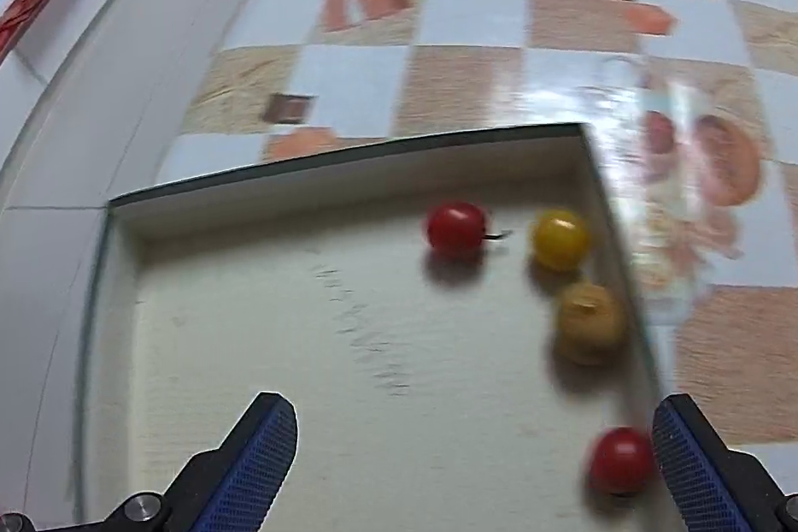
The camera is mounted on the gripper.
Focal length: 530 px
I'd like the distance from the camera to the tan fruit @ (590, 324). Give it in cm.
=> Approximately 16.9 cm.
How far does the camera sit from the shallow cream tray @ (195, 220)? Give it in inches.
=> 8.3 in from the camera.
